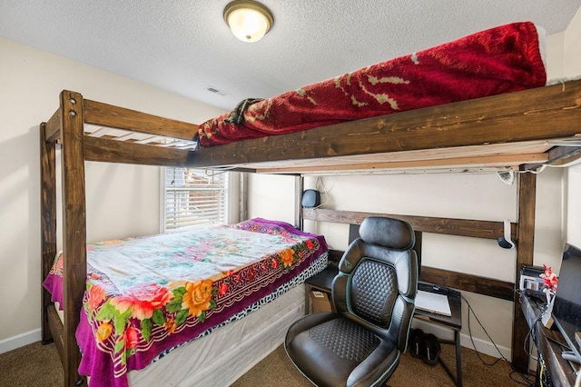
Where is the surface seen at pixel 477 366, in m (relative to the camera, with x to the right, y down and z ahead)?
(1.55, 1.43, 1.94)

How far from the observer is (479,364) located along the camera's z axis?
6.42 feet

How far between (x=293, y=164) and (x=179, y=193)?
6.53 ft

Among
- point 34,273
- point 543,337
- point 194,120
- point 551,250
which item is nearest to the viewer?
point 543,337

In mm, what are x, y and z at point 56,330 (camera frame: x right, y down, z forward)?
(-1792, 1047, 1797)

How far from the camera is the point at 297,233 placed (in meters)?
2.89

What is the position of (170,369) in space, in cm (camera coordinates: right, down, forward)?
(-72, 105, 139)

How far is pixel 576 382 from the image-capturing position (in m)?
0.79

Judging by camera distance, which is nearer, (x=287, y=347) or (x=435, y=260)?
(x=287, y=347)

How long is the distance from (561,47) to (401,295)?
2197 millimetres

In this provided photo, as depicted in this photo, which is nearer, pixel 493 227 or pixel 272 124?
pixel 272 124

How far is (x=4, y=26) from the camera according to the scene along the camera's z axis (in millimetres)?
1820

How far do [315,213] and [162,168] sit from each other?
6.75 ft

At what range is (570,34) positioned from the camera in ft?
5.37

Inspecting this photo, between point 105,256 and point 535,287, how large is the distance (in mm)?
3282

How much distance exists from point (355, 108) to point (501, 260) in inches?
82.7

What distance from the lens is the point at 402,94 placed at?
2.71 feet

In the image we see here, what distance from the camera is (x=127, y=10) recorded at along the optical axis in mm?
1600

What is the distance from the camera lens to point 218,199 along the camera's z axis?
12.6 ft

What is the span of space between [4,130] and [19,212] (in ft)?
2.34

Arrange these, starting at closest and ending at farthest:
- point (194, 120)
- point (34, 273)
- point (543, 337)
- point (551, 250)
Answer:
point (543, 337) < point (551, 250) < point (34, 273) < point (194, 120)

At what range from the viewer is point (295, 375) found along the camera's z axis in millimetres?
1833

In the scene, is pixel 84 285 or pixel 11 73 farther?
pixel 11 73
